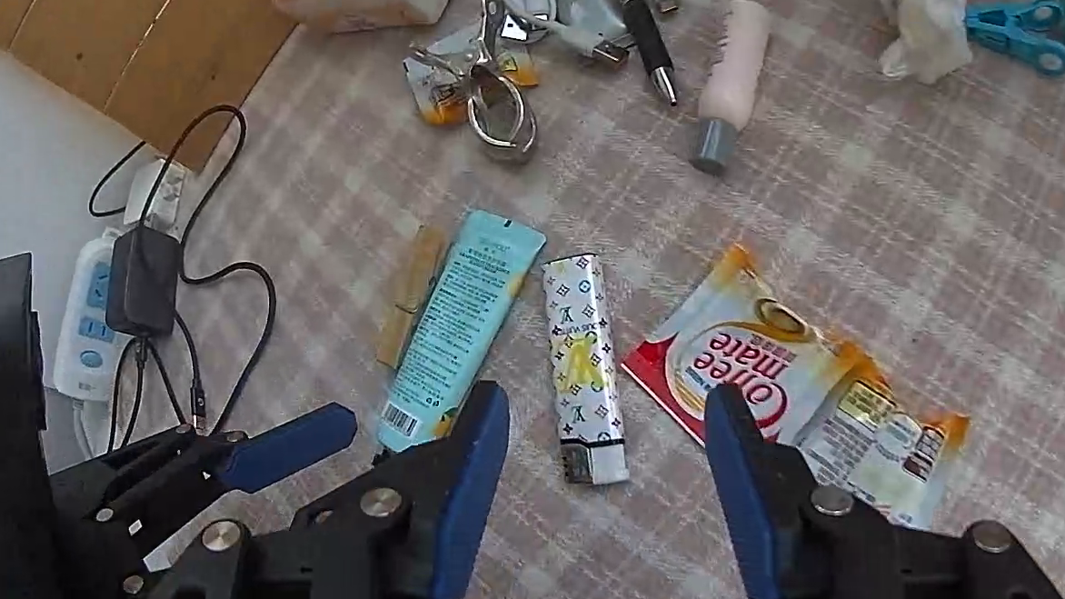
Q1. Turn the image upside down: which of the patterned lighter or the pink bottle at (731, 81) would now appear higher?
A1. the patterned lighter

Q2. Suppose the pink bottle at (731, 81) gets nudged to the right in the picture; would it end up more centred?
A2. no

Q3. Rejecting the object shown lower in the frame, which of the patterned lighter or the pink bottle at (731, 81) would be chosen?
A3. the pink bottle

